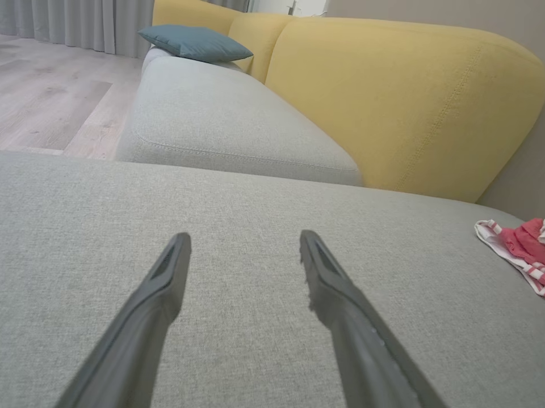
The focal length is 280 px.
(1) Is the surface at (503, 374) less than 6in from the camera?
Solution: No.
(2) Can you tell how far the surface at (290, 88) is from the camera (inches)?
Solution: About 48.2in.
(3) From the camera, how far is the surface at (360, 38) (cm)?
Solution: About 86.5cm.
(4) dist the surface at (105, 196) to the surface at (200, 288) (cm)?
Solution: About 14.8cm.
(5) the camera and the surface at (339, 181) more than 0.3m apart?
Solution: Yes.
